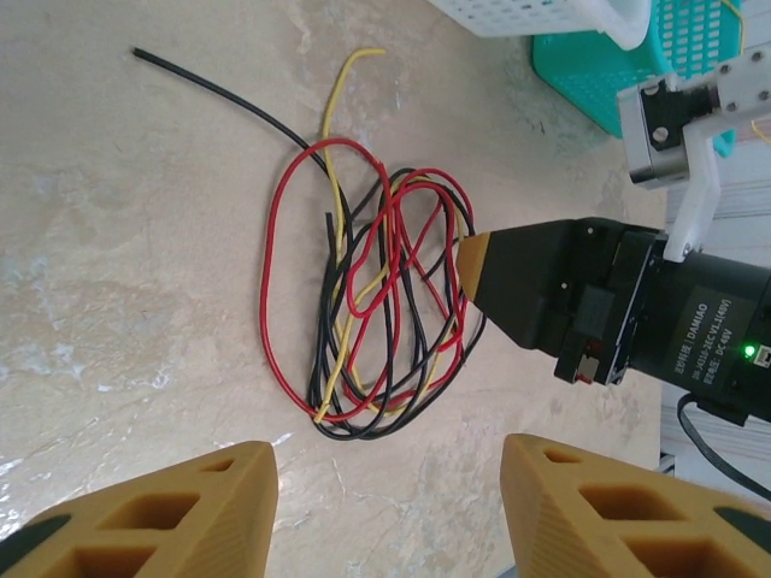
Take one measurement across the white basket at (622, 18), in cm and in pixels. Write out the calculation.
Real size ≈ 11.4 cm
Edge pixels: (461, 24), (647, 24)
Size in the image = 647 - 461 = 186 px
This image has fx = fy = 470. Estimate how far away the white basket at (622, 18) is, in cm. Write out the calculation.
Depth = focal length * real size / size in the image = 470 * 11.4 / 186 = 28.8 cm
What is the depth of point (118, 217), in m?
0.183
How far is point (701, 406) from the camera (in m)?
0.183
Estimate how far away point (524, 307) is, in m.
0.210
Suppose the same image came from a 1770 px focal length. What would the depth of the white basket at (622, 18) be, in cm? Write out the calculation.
Depth = focal length * real size / size in the image = 1770 * 11.4 / 186 = 108.5 cm
